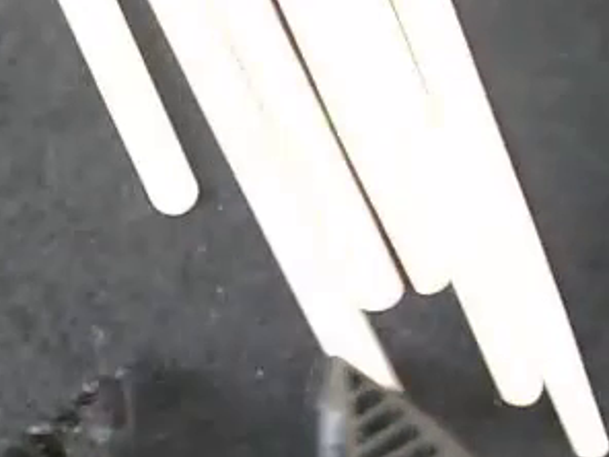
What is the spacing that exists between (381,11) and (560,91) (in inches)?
1.00

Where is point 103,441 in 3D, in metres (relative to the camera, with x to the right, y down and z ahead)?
(-0.025, 0.026, 0.112)

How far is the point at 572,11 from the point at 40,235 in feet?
0.234

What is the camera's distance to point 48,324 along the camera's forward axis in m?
0.121

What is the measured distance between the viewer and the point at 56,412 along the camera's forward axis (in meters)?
0.122

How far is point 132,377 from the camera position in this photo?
125 mm

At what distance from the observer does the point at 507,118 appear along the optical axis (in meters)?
0.123

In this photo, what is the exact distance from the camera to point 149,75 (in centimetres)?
11.3

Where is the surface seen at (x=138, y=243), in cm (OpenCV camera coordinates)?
(-2.1, 0.2, 11.9)

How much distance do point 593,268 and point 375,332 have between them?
0.101 feet

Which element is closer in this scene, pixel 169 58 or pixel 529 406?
pixel 169 58

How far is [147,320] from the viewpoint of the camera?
0.123m

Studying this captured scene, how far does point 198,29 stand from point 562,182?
5.2 centimetres

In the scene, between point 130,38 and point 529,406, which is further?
point 529,406

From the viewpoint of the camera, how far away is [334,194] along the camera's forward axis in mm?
122

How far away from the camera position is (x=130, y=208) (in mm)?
118

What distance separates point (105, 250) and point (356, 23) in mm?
42

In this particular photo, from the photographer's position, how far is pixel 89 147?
0.114 metres

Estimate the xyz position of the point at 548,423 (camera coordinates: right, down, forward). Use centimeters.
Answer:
(3.5, 2.8, 13.9)
